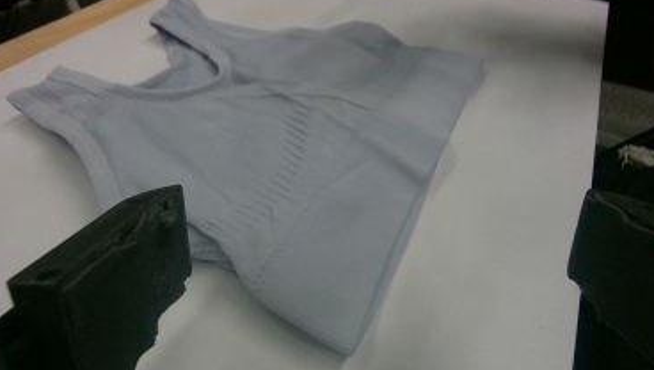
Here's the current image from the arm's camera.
[INFO] shallower of the spot at pixel (127, 212) and the spot at pixel (38, 176): the spot at pixel (127, 212)
[INFO] shallower of the spot at pixel (128, 260) and the spot at pixel (615, 102): the spot at pixel (128, 260)
[INFO] shallower of the spot at pixel (141, 104) and the spot at pixel (436, 287): the spot at pixel (436, 287)
